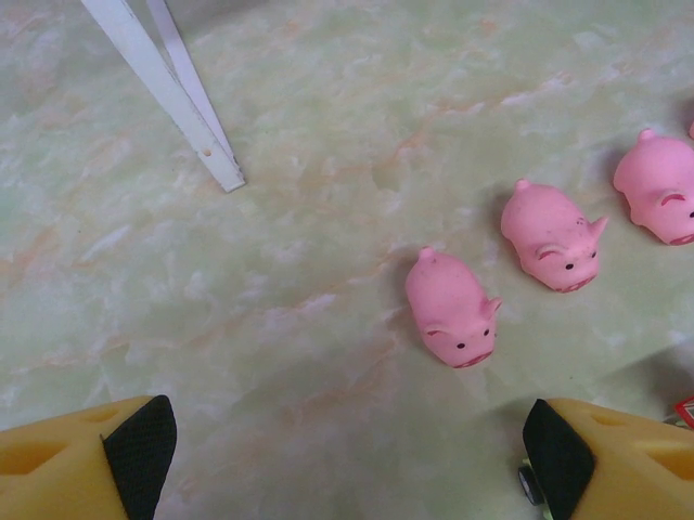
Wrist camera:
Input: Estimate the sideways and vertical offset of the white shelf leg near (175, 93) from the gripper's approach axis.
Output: Left by 71 mm and up by 48 mm
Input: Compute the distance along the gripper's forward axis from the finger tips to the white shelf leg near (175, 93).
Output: Roughly 108 mm
